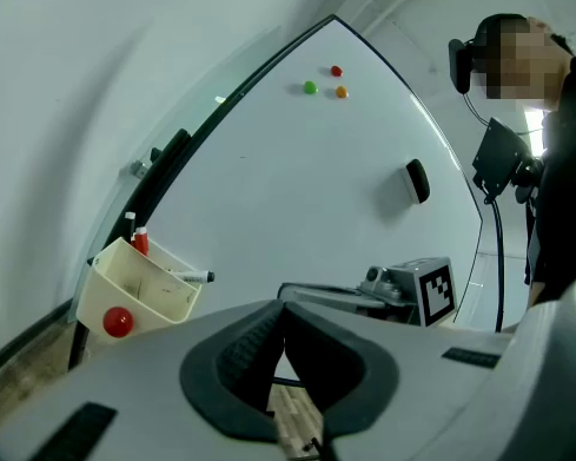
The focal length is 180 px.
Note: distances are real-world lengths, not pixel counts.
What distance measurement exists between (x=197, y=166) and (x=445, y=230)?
2.364 feet

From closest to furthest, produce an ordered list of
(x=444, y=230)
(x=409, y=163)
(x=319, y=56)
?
(x=319, y=56), (x=409, y=163), (x=444, y=230)

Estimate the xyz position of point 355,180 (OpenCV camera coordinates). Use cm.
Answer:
(13.6, -9.9, 33.8)

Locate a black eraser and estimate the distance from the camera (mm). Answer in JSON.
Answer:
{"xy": [418, 182], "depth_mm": 370}

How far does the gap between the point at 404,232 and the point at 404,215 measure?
44 millimetres

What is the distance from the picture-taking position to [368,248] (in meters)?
0.362

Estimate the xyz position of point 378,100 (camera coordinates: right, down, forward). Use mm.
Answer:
(232, -322, 352)

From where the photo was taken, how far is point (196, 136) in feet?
0.762

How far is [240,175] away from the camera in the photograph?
265 millimetres

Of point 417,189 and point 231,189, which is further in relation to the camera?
point 417,189

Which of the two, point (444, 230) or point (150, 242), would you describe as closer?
point (150, 242)

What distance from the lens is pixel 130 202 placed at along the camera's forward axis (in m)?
0.201

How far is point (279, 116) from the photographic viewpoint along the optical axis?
27.6cm

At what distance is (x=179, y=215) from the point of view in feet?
0.788

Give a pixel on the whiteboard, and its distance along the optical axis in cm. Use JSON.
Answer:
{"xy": [297, 184], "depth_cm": 29.7}

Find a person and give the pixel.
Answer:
[569, 136]

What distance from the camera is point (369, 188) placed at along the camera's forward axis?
35.2 centimetres

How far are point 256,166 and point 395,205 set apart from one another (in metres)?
0.330

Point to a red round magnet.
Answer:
[119, 322]

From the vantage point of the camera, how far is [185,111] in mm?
752

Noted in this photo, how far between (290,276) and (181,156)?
26.1 centimetres
